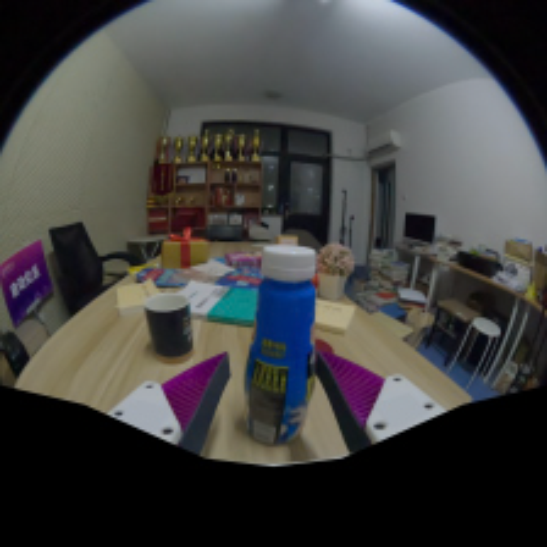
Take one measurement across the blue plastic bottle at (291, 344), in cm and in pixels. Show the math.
Physical size ≈ 4.8 cm
Edge pixels: (253, 343), (314, 345)
Size in pixels = √((314 - 253)² + (345 - 343)²) = 61 px
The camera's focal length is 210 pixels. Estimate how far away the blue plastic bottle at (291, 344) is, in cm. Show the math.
Distance = focal length · physical size / size in pixels = 210 · 4.8 / 61 = 16.5 cm
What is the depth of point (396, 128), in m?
2.349
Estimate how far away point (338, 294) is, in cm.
64.5
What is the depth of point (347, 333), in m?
0.449
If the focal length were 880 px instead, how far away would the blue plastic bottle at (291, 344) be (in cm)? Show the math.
Distance = focal length · physical size / size in pixels = 880 · 4.8 / 61 = 69.2 cm
